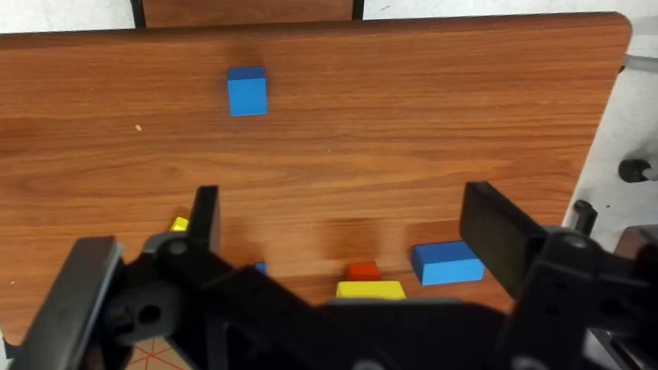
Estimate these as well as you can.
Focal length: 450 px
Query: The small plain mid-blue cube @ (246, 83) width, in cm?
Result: Something like 2.9 cm.
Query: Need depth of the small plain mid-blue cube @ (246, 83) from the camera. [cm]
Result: Depth: 33.0 cm.
